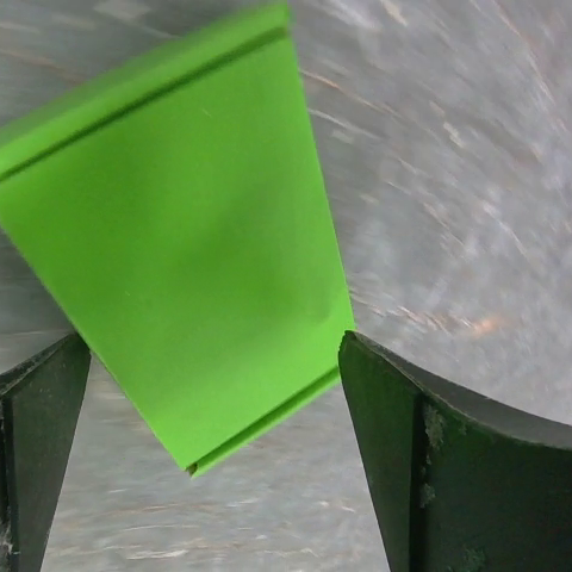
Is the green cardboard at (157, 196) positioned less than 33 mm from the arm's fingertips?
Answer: No.
